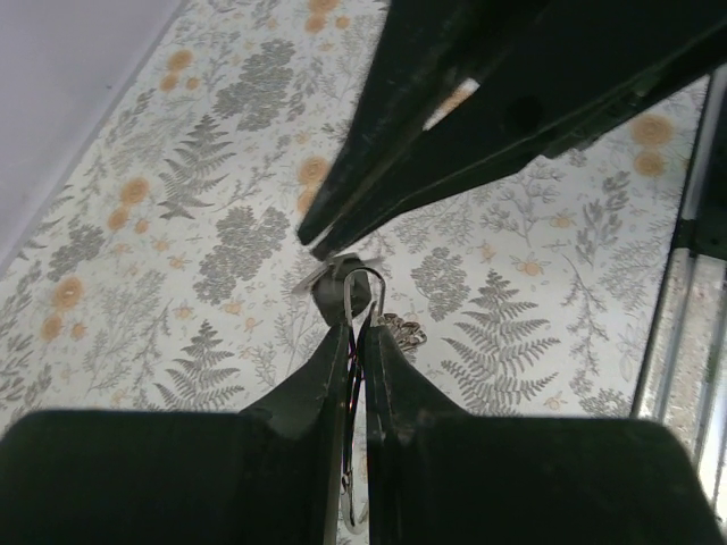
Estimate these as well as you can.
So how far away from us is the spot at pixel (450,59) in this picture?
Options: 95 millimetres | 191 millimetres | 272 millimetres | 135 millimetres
95 millimetres
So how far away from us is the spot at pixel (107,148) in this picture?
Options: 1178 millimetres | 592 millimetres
592 millimetres
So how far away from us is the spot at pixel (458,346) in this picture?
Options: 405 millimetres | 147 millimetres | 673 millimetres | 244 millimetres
405 millimetres
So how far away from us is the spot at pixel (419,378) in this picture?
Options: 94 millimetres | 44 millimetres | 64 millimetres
94 millimetres
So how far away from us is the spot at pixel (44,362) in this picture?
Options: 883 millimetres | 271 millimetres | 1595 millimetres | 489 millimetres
489 millimetres
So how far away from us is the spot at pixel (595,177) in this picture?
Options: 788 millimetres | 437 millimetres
437 millimetres
